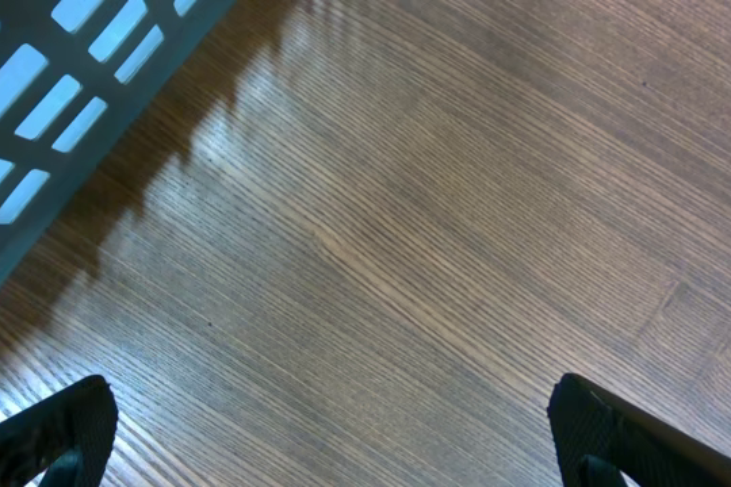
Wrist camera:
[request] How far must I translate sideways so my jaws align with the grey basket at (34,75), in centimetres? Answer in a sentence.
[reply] The off-center distance of the grey basket from the gripper centerline is 9.4 centimetres to the left.
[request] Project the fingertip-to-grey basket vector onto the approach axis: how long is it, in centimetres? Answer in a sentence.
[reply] The remaining forward travel before the fingers are even with the grey basket is 7.4 centimetres.
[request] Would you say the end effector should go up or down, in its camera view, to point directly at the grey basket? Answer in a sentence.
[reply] To point right at the grey basket, the image-frame shift for the gripper is up.
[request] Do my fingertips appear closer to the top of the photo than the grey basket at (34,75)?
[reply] No.
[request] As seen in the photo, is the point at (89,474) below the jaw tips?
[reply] Yes.
